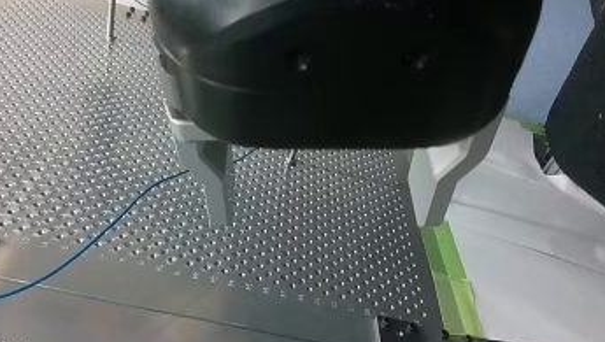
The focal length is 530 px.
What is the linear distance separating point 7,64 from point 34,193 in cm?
30.0

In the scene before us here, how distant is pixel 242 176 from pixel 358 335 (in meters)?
0.280

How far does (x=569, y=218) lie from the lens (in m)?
0.926

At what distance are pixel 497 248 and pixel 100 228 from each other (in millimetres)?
545

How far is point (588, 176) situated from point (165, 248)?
81.3 centimetres

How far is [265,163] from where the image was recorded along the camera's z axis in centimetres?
77.9

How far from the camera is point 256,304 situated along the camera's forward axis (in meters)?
0.568

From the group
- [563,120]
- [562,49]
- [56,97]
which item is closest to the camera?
[56,97]

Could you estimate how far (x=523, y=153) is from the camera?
3.624 ft

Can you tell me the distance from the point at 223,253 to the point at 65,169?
0.225 m

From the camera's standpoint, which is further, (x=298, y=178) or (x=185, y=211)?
(x=298, y=178)

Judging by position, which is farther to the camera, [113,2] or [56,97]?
[113,2]

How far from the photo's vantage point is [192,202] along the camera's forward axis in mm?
667

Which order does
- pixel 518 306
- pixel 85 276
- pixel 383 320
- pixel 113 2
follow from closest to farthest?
1. pixel 85 276
2. pixel 383 320
3. pixel 518 306
4. pixel 113 2

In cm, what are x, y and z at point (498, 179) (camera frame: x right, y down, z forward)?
(35.0, 1.6, 96.7)

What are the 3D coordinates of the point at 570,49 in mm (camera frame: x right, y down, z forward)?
(664, -299, 1366)

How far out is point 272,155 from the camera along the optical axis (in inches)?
31.55

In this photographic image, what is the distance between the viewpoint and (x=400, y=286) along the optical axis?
0.655 meters

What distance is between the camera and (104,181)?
65.2 cm

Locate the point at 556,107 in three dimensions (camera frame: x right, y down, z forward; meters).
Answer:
(0.534, -0.132, 1.154)

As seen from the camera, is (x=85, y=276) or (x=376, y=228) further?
(x=376, y=228)

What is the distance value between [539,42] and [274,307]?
1117mm

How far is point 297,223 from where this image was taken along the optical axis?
69.4 cm
